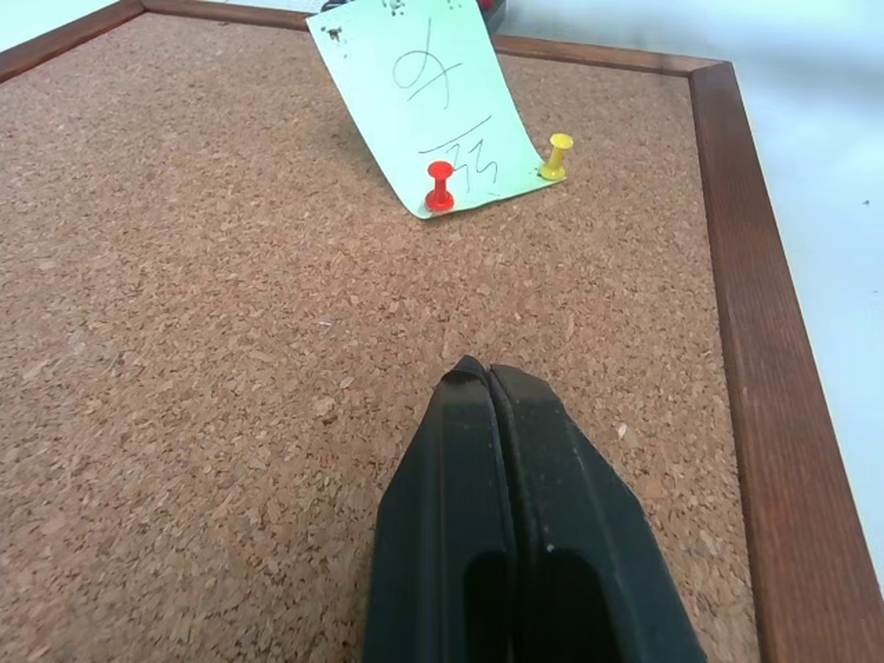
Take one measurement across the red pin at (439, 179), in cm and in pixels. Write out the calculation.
Real span ~ 1.4 cm
Opposite edges: (439, 160), (439, 213)
Span in the image = 213 - 160 = 53 px
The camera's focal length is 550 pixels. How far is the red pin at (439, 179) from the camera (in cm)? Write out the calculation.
Depth = focal length * real span / span in the image = 550 * 1.4 / 53 = 14.5 cm
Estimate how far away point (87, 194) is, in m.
0.16
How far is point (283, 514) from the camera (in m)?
0.09
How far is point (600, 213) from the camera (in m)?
0.16
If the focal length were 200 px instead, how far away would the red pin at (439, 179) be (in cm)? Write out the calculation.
Depth = focal length * real span / span in the image = 200 * 1.4 / 53 = 5.3 cm
